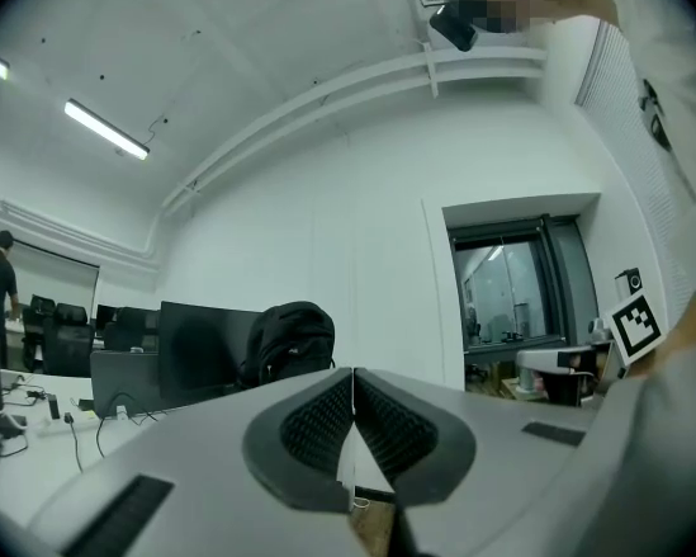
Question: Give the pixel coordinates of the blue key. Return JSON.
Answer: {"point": null}

Question: distance from point (202,128) to point (245,166) (cm)? Return JSON.
Answer: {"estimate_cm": 77}

Question: I want to know how far the backpack is from the camera. In cm, please. Return JSON.
Answer: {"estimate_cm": 56}

